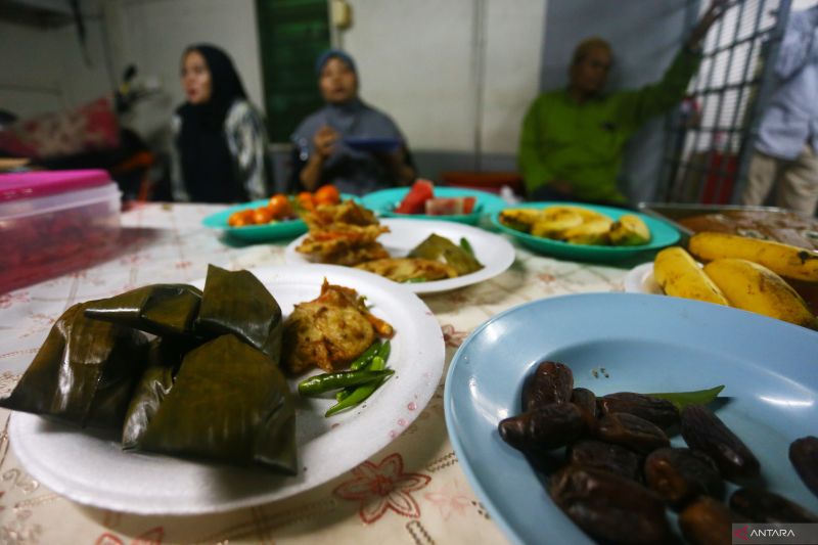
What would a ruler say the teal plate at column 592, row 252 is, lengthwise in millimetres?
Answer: 211 millimeters
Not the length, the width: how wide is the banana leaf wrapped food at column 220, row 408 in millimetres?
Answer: 78 millimeters
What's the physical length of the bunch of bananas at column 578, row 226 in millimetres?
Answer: 179 millimeters
